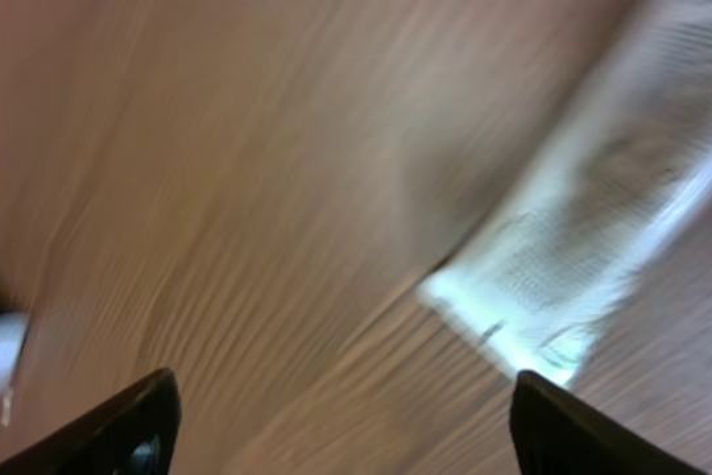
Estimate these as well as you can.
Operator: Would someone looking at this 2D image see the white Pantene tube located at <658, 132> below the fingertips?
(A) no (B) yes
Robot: A
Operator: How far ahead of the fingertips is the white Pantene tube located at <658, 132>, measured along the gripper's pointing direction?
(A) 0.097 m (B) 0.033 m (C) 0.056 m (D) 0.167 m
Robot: A
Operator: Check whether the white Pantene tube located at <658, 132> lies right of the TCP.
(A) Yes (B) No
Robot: A
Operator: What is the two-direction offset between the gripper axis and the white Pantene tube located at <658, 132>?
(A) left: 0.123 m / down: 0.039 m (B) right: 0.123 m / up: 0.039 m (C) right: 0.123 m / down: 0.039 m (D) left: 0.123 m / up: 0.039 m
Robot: B
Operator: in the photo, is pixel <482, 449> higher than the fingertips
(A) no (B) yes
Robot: A
